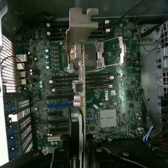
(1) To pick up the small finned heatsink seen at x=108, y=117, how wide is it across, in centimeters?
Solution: 4.2 cm
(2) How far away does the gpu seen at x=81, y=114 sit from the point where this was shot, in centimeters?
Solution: 14.5 cm
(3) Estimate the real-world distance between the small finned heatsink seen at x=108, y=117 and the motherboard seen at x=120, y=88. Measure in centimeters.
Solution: 8.2 cm
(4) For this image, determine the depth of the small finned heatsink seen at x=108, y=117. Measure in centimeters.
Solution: 38.0 cm
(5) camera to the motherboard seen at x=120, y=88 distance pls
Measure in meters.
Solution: 0.383 m
